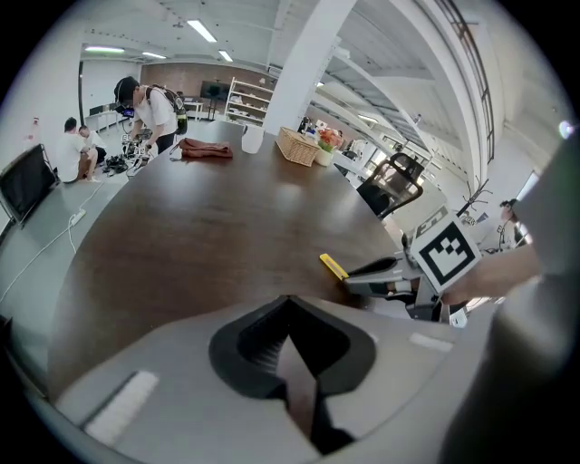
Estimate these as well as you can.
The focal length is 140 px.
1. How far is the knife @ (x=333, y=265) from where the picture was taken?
23.7 centimetres.
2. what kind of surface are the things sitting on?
a dark brown table
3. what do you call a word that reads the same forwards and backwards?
it's called a palindrome, like "level".
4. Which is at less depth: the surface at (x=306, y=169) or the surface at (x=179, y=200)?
The surface at (x=179, y=200).
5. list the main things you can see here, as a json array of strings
["table", "brown cloth", "white container", "wicker basket", "potted plant", "yellow object held in a gripper", "gripper with a black and white marker", "office chair", "shelves", "people"]
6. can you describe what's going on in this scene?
a gripper with a black and white square marker is reaching over a big table and holding something yellow. a cloth, a white container and a basket sit toward the far end. a few people are around the room in the background, one of them bending over some equipment.
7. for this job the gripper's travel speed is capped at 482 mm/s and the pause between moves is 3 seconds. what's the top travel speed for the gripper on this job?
the gripper's travel speed is capped at 482 mm/s.
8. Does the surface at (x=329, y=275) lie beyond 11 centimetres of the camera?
Yes.
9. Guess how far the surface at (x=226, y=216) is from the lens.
22.8 centimetres.
